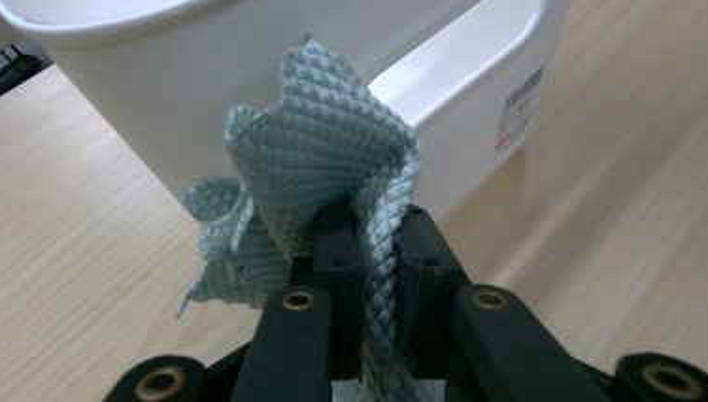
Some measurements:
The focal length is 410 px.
* **depth excess of the spot at x=673, y=131 over the spot at x=219, y=102:** 0.130m
* **sensor-to-spot at x=693, y=102 distance:** 0.221m
* **the spot at x=667, y=244 depth from viewpoint:** 0.180m
* **more distant: the spot at x=671, y=289 or the spot at x=295, y=23:** The spot at x=671, y=289
* **the spot at x=327, y=68 depth (from camera):** 0.085m
